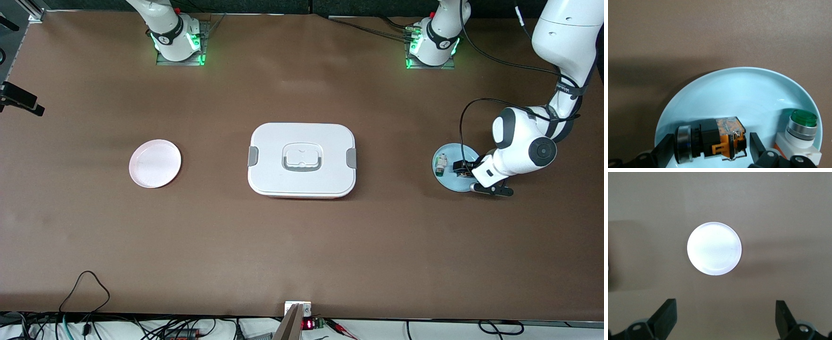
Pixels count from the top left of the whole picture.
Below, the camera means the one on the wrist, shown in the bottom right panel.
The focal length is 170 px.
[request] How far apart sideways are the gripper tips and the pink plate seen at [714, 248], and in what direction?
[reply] 7.0 cm to the left
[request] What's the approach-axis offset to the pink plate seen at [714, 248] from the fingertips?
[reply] 42.4 cm
